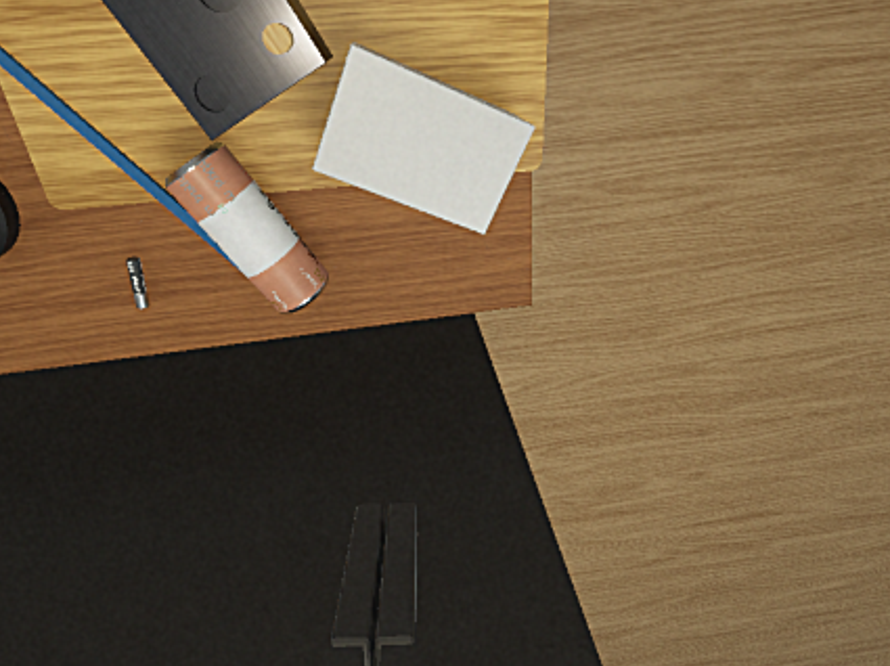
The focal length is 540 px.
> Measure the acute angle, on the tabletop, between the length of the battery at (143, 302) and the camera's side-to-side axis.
85 degrees
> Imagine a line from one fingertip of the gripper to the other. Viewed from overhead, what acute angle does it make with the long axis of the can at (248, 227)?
59 degrees
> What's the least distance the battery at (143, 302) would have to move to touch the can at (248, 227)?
7.5 cm
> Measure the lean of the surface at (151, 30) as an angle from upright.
90 degrees
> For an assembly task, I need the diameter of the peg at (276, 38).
1.6 cm
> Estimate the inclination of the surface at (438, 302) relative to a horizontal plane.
0 degrees
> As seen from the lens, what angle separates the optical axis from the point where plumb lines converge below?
31 degrees
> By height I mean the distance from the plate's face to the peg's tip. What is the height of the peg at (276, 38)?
1.4 cm
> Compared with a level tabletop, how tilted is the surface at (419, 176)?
0 degrees
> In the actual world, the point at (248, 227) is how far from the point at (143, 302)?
14.0 cm
